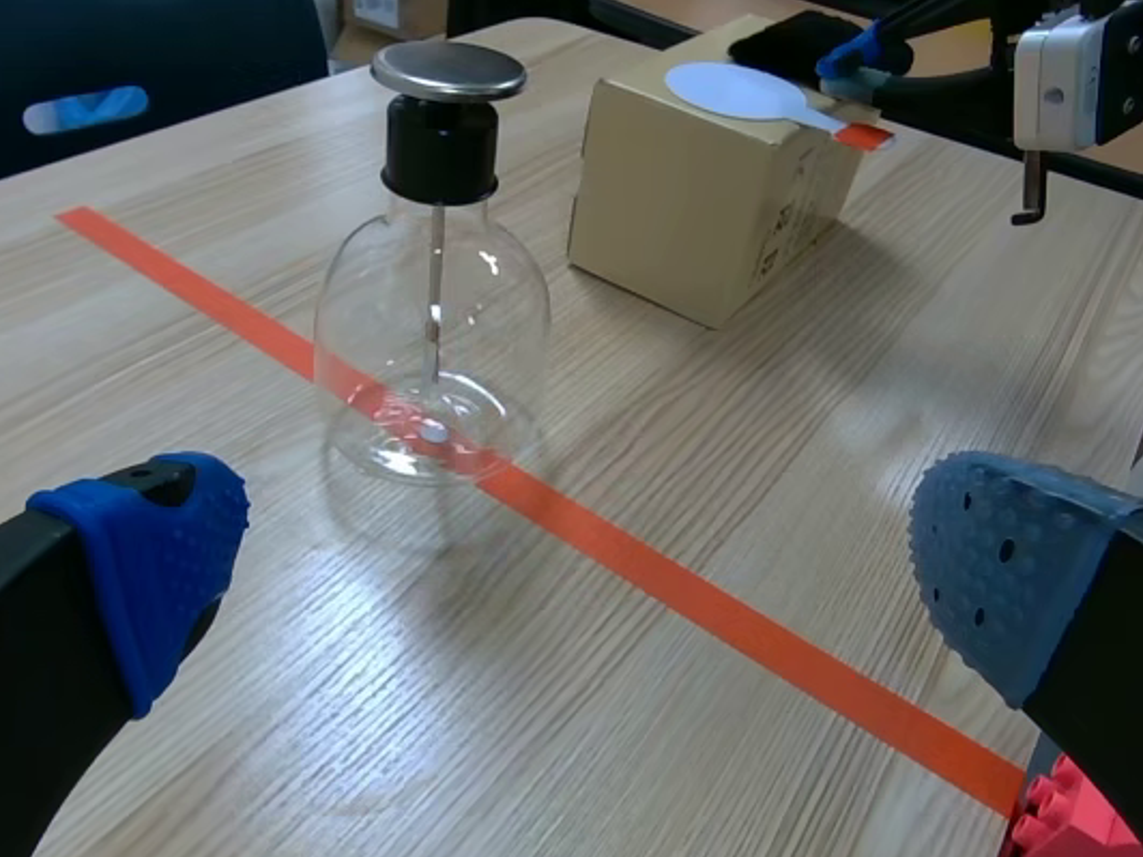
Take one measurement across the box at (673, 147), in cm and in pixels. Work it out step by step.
Real size ≈ 13.4 cm
Endpoints: (620, 73), (768, 277)
Size in pixels = √((768 - 620)² + (277 - 73)²) = 252 px
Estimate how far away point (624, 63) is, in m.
0.768
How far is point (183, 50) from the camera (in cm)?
75.7
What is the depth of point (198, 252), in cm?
46.3
